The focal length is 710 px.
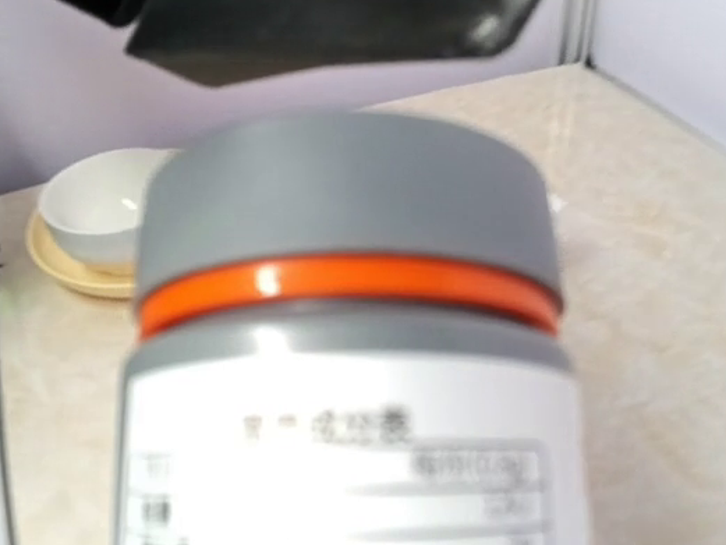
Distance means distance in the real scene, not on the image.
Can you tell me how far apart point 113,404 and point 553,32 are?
736 millimetres

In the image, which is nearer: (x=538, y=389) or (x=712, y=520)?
(x=538, y=389)

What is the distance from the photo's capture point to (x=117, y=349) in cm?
48.4

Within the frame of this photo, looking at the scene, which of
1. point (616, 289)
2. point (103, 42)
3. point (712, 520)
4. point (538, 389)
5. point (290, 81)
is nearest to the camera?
point (538, 389)

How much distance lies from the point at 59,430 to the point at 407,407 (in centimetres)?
43.0

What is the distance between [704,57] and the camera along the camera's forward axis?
0.732 metres

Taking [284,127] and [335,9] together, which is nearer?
[284,127]

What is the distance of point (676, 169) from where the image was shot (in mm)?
666

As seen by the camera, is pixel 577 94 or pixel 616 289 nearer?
pixel 616 289

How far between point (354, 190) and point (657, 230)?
58.6cm

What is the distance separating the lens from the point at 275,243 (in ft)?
0.199

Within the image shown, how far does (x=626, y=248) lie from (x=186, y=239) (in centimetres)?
55.6

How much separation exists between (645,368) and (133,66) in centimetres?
54.4

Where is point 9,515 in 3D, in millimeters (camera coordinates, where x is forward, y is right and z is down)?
(378, -206, 143)

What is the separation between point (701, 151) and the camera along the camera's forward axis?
0.697 meters

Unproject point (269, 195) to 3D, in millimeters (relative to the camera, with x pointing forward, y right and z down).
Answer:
(62, -8, -7)

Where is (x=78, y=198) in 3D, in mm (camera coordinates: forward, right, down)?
(541, -227, -58)

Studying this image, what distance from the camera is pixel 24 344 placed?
48.5cm

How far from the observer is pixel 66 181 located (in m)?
0.536

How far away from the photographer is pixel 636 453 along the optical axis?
0.414 m

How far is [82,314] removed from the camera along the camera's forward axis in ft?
1.680

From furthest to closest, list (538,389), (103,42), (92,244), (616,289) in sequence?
(103,42) → (616,289) → (92,244) → (538,389)

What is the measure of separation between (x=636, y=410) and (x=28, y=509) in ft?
1.241
